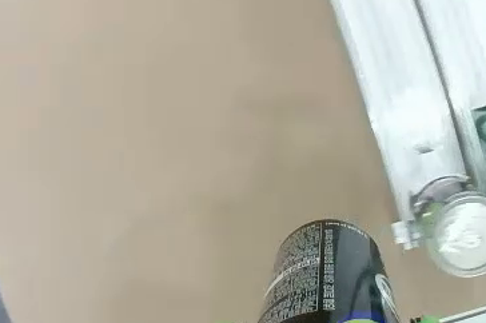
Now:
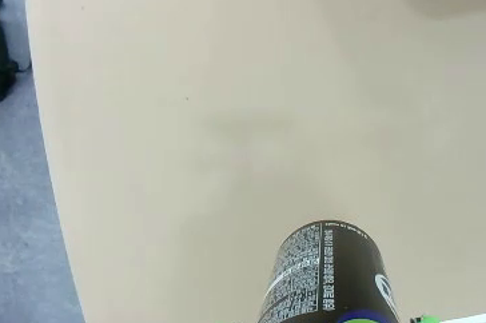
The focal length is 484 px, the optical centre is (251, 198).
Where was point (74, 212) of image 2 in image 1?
[6, 277]
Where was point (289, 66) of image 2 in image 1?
[146, 138]
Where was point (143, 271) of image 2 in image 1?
[66, 322]
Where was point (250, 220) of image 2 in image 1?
[138, 274]
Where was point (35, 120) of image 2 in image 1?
hidden
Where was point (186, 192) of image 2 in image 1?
[85, 255]
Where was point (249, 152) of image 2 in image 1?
[126, 217]
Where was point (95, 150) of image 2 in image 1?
[12, 224]
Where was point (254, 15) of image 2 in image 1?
[112, 95]
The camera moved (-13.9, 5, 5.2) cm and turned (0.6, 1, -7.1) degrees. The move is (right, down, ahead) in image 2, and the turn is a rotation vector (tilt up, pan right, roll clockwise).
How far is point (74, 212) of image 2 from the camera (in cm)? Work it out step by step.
In image 1: (6, 277)
Lens distortion: too large to triangulate
Depth ≈ 49.6 cm
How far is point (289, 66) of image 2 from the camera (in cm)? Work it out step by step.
In image 1: (146, 138)
Lens distortion: small
With the camera's turn undone = (146, 138) rotated by (-0.6, -1, 7.1) degrees = (145, 130)
Disparity in x = 145 - 289 = -144 px
Pixels from centre = 145 - 251 = -106 px
Depth = (focal length · move right - pixels from centre · move ahead) / disparity = (484 · (-13.9) - (-106) · 5.2) / (-144) = (-6727.6 - (-551.2)) / (-144) = -6176.4 / (-144) = 42.9 cm
